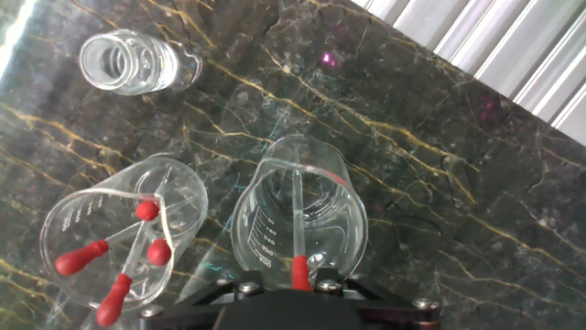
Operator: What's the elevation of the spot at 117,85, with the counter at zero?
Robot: about 7.5 cm
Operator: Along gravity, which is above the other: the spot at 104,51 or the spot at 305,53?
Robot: the spot at 104,51
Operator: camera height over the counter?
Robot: about 34.3 cm
